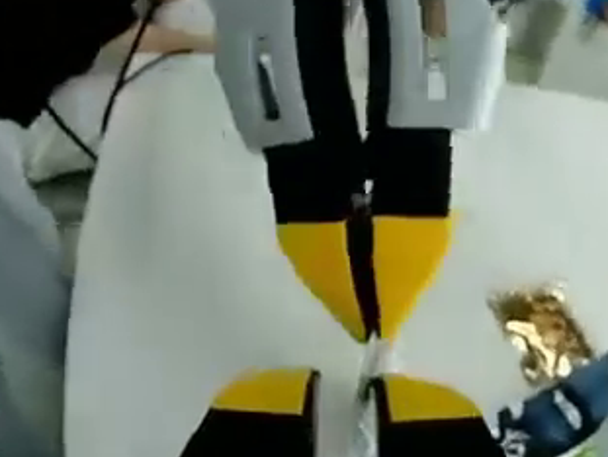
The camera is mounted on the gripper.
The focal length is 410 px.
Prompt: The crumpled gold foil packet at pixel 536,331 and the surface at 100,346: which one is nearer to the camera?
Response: the surface at 100,346

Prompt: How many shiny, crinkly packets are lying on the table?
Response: Just one

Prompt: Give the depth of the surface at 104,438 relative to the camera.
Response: around 0.140 m

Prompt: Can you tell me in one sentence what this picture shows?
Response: A gripper with black and yellow fingers is held over a white surface, with a shiny gold packet and something blue off to the right and a person's arm partly visible at the upper left.

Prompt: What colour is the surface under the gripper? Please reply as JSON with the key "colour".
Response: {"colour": "white"}

